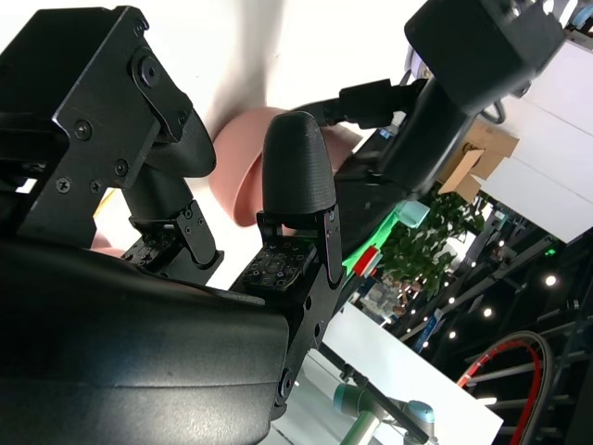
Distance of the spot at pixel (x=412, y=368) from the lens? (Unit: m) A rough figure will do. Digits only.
2.0
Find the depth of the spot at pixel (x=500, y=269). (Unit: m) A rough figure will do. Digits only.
4.5
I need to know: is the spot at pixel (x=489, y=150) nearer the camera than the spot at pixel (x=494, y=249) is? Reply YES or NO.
YES
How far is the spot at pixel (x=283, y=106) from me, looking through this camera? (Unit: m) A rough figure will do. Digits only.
0.4
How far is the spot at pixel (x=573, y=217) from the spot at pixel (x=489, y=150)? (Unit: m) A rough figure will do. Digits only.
0.6
